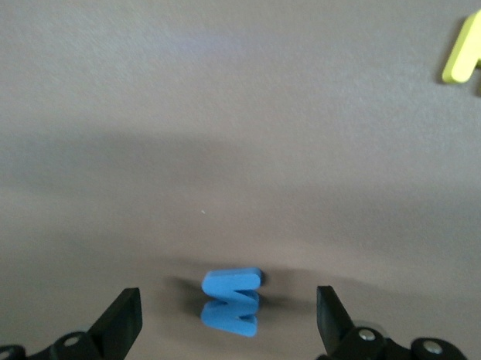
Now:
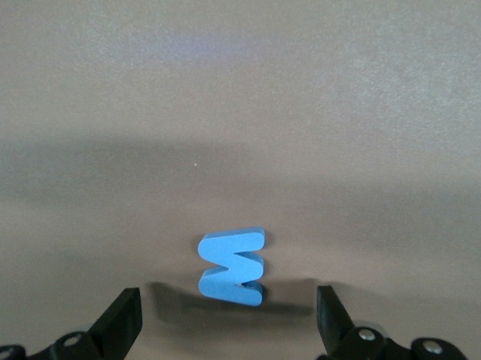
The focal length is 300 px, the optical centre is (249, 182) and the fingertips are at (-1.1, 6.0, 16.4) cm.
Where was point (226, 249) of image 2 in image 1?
[227, 286]
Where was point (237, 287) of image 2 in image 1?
[234, 319]
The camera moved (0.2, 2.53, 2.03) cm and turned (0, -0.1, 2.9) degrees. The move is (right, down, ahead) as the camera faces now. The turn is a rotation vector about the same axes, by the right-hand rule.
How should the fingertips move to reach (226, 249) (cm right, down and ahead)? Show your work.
In image 1: (227, 286)
Lens distortion: small
With the camera's turn undone = (227, 286) rotated by (0, 0.1, -2.9) degrees = (233, 287)
Parallax in y = 287 - 249 = 38 px
Pixels from centre = 287 - 182 = 105 px
Depth = (focal length · move down - pixels from centre · move ahead) / parallax = (300 · 2.53 - 105 · 2.03) / 38 = (759 - 213.15) / 38 = 545.85 / 38 = 14.4 cm
Right of the camera = (x - centre x) · depth / focal length = (226 - 249) · 14.4 / 300 = -1.1 cm
Down from the camera = (y - centre y) · depth / focal length = (249 - 182) · 14.4 / 300 = 3.2 cm
From the fingertips = (right, down, depth) - fingertips = (-1.1, 3.2, 14.4) - (-1.1, 6.0, 16.4) = (0.0, -2.8, -2.0) cm
If I closed now, would that point be between the fingertips? no
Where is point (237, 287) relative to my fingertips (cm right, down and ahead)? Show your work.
In image 1: (234, 319)
Lens distortion: small
With the camera's turn undone = (234, 319) rotated by (0, 0.1, -2.9) degrees = (241, 320)
Parallax in y = 320 - 287 = 33 px
Pixels from centre = 320 - 182 = 138 px
Depth = (focal length · move down - pixels from centre · move ahead) / parallax = (300 · 2.53 - 138 · 2.03) / 33 = (759 - 280.14) / 33 = 478.86 / 33 = 14.5 cm
Right of the camera = (x - centre x) · depth / focal length = (237 - 249) · 14.5 / 300 = -0.6 cm
Down from the camera = (y - centre y) · depth / focal length = (287 - 182) · 14.5 / 300 = 5.1 cm
From the fingertips = (right, down, depth) - fingertips = (-0.6, 5.1, 14.5) - (-1.1, 6.0, 16.4) = (0.5, -0.9, -1.9) cm
If I closed now, would that point be between the fingertips? maybe
